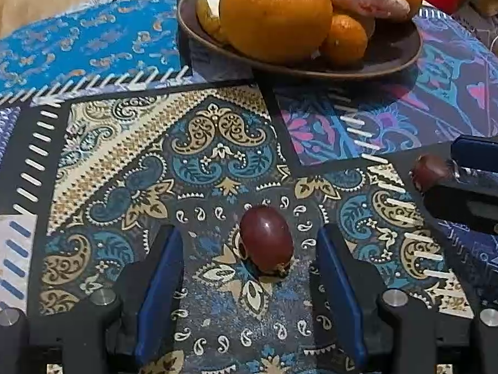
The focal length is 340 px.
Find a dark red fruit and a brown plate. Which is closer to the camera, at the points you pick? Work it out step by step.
Dark red fruit: at (266, 235), depth ≈ 12.3 cm
Brown plate: at (394, 46), depth ≈ 23.7 cm
Compare the depths: 12.3 < 23.7
Closer: dark red fruit
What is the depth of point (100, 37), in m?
0.243
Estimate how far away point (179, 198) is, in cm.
15.0
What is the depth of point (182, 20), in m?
0.230
